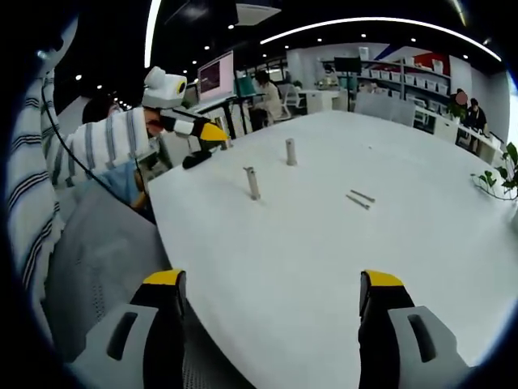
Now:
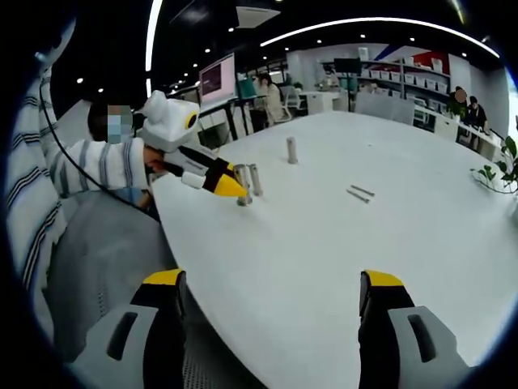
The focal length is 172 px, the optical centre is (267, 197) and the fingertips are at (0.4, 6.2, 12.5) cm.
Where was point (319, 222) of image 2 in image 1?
[318, 228]
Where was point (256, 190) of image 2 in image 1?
[254, 194]
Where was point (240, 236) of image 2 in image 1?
[238, 240]
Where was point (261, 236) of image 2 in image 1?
[259, 238]
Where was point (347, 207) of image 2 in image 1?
[347, 211]
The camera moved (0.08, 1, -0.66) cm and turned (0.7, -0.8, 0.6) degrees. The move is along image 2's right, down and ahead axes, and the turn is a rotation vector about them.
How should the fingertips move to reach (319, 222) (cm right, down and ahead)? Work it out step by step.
Same point in image 1: (318, 228)
Lens distortion: small
Corrected for the turn = (318, 228) rotated by (-0.7, 0.8, -0.6) degrees = (321, 230)
Shift in y = 230 - 222 = 8 px, too small to triangulate
Depth ≈ 25.3 cm
Right of the camera ≈ 7.9 cm
Down from the camera ≈ 3.8 cm
From the fingertips = (right, down, depth) - fingertips = (7.9, 3.8, 25.3) - (0.4, 6.2, 12.5) = (7.5, -2.4, 12.8) cm
If I closed now, would that point be between the fingertips? no
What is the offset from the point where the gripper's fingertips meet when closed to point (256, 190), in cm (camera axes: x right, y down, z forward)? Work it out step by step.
Same point in image 1: (254, 194)
Lens distortion: small
Corrected for the turn = (254, 194) rotated by (-0.7, 0.8, -0.6) degrees = (256, 196)
Shift in y = 196 - 190 = 6 px, too small to triangulate
Depth ≈ 33.0 cm
Right of the camera = (x - centre x) · depth / focal length = (256 - 267) · 33.0 / 172 = -2.1 cm
Down from the camera = (y - centre y) · depth / focal length = (190 - 197) · 33.0 / 172 = -1.3 cm
From the fingertips = (right, down, depth) - fingertips = (-2.1, -1.3, 33.0) - (0.4, 6.2, 12.5) = (-2.5, -7.5, 20.5) cm
If I closed now, would that point be between the fingertips? no
